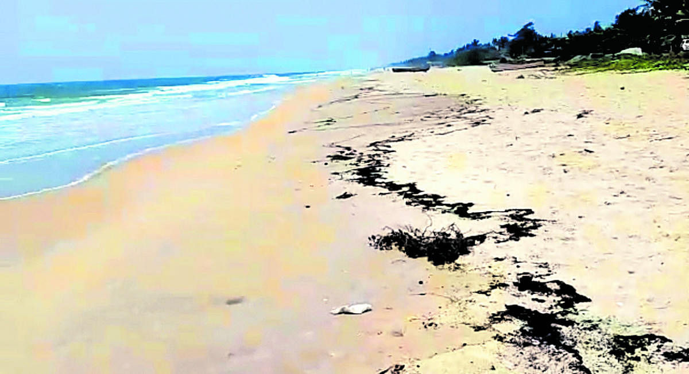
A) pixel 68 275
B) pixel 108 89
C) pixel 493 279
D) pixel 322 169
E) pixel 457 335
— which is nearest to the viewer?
pixel 457 335

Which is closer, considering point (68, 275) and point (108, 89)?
point (68, 275)

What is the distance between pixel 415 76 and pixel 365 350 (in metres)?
42.4

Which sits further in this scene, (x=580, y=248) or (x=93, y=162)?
(x=93, y=162)

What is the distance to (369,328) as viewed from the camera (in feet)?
10.6

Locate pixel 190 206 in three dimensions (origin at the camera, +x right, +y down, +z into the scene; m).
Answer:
(-1.77, 0.23, 6.54)

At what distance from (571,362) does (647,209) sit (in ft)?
8.39

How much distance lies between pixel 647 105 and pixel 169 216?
923 cm

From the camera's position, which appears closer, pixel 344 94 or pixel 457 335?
pixel 457 335

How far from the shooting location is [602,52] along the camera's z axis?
51031 mm

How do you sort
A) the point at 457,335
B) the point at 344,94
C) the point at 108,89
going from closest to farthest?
the point at 457,335 < the point at 344,94 < the point at 108,89

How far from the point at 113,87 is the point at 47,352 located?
263ft

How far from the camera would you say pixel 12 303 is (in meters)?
3.96

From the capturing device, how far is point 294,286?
396 cm

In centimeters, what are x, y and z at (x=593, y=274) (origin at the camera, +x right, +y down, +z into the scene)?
(161, 56, 366)

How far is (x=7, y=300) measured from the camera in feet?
13.2

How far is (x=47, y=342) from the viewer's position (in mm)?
3332

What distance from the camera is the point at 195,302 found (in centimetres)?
377

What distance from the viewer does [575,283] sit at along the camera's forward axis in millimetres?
3572

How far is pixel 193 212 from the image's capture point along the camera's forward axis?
6.23 metres

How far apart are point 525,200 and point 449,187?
39.2 inches

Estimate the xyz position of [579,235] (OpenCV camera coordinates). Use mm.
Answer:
(1810, 374, 4387)

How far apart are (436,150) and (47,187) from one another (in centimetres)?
563
